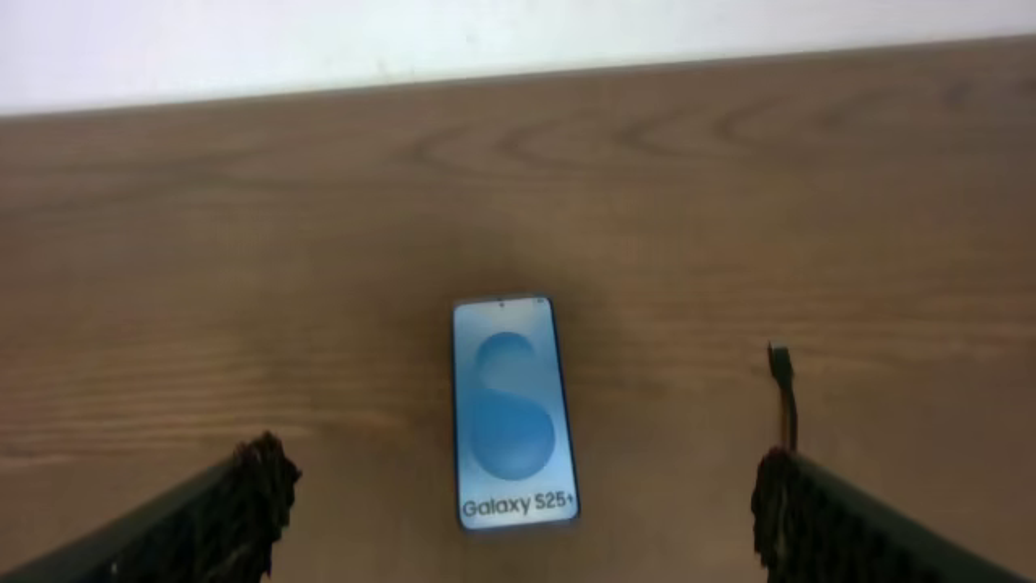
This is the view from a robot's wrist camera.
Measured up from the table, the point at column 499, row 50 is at 27 millimetres.
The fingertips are 252 millimetres off the table.
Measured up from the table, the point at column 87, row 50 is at 60 millimetres.
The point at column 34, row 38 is 72 millimetres above the table.
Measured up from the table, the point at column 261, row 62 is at 35 millimetres.
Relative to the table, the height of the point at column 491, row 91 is 0 millimetres.
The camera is 351 millimetres above the table.
